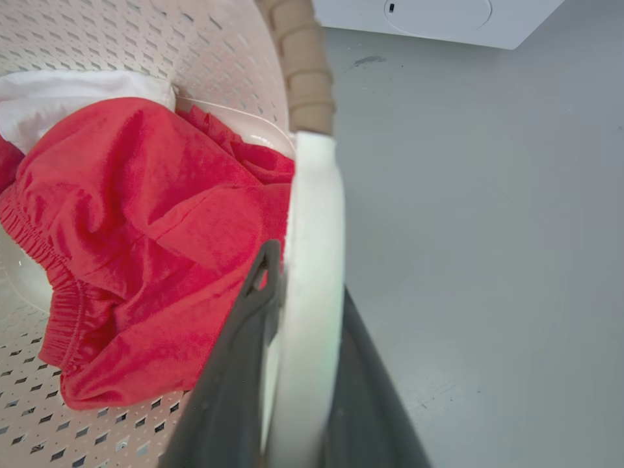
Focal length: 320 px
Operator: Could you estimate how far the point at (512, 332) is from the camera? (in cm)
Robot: Estimated at 25.7 centimetres.
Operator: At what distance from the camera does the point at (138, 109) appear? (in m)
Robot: Around 0.191 metres.
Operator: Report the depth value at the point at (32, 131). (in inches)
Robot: 8.1 inches from the camera.
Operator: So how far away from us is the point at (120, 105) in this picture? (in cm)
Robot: I'd estimate 19.0 centimetres.
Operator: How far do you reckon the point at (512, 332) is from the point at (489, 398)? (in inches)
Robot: approx 2.1 inches
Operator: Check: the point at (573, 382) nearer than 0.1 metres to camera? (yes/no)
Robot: No
